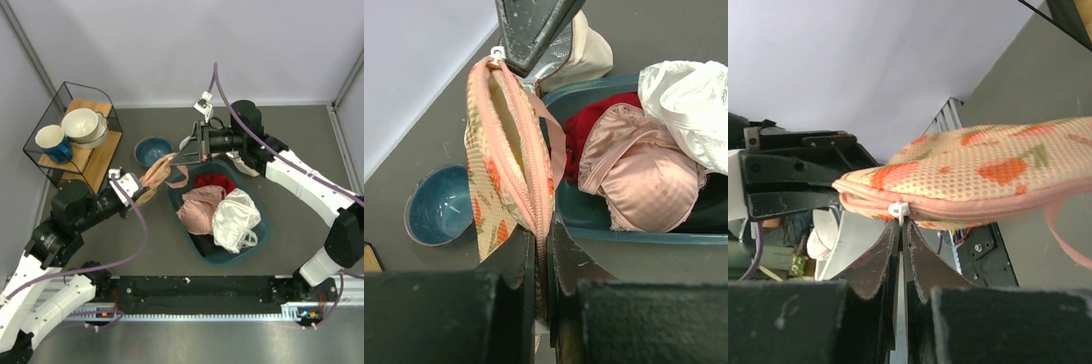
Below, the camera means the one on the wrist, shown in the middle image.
Q1. Measure the spot at pixel (447, 231) to the spot at pixel (715, 183), straight line. Report lengths in m.
A1. It comes to 0.407 meters.

Q2. depth of the spot at pixel (569, 137)
Report lengths in m.
A2. Around 0.482 meters.

Q3. Of the two, the bag @ (499, 152) and the bra @ (651, 182), which is closest to the camera?
A3. That's the bag.

Q4. what depth is the spot at pixel (581, 176) at
Report lengths in m.
A4. Its depth is about 0.378 meters.

Q5. From this vantage point, how far off is the spot at pixel (692, 204)? Report lengths in m.
A5. Roughly 0.350 meters from the viewpoint.

Q6. In this picture, how far from the camera is the spot at pixel (570, 174)? Report lengths in m.
A6. Around 0.468 meters.

Q7. I want to know how far the spot at pixel (715, 183) is from the camera. Report lengths in m.
A7. The camera is 0.361 meters from the spot at pixel (715, 183).

Q8. Let me know the depth of the spot at pixel (486, 33). Report lengths in m.
A8. The camera is 0.756 meters from the spot at pixel (486, 33).

